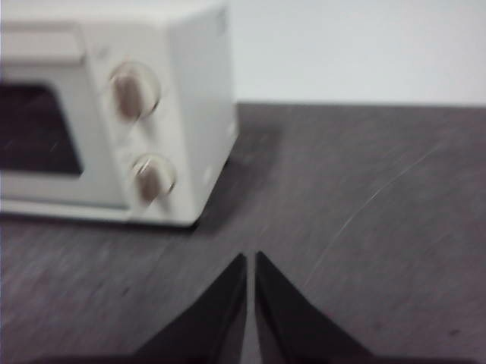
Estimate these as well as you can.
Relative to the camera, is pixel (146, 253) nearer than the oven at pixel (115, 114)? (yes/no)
no
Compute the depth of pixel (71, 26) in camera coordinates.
23.4 cm
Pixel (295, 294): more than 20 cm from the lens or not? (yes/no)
no
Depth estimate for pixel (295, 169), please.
45.6 cm
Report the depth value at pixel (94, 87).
25.6 cm
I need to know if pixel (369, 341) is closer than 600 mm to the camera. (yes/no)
yes
